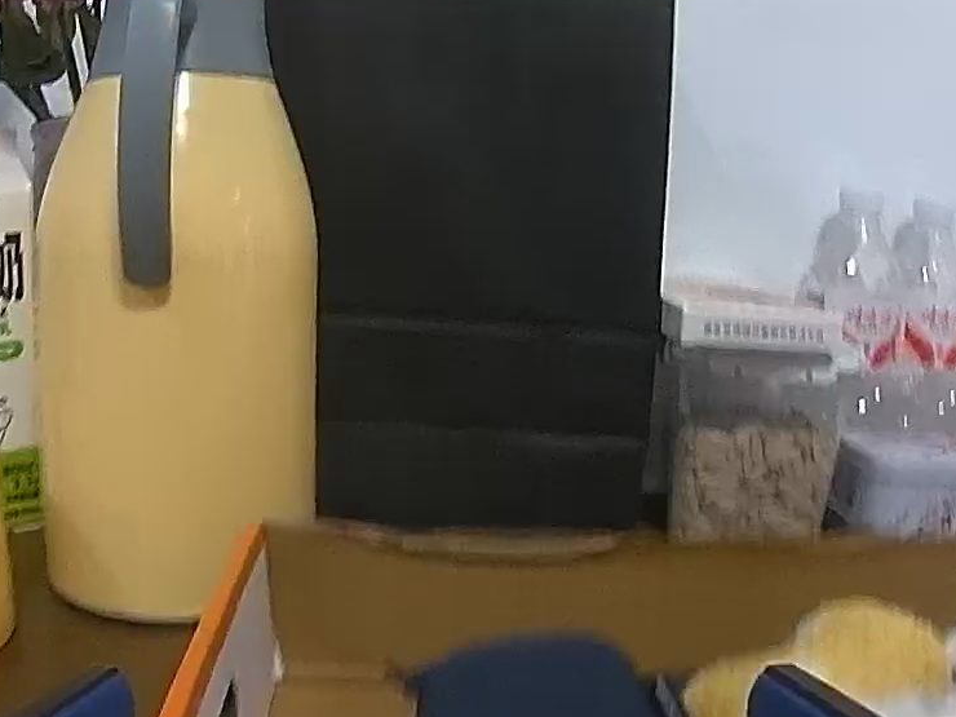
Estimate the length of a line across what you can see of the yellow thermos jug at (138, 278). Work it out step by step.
Real size ≈ 13.3 cm
Edge pixels: (32, 278), (317, 278)
Size in pixels = 317 - 32 = 285 px
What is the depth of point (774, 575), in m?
0.381
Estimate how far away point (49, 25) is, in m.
0.495
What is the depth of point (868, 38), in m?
0.603
